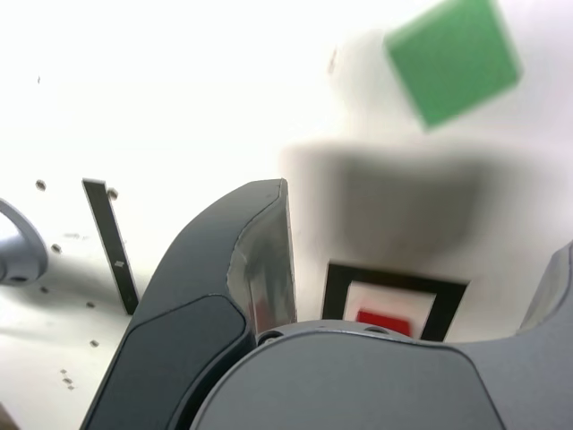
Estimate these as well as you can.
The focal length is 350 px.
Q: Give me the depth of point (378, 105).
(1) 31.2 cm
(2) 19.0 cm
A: 2
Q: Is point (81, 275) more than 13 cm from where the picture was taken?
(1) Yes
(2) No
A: 1
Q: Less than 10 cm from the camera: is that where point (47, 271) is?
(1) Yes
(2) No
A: 2
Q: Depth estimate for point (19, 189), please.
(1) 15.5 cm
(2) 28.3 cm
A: 2
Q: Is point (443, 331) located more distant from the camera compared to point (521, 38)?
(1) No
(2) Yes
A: 2
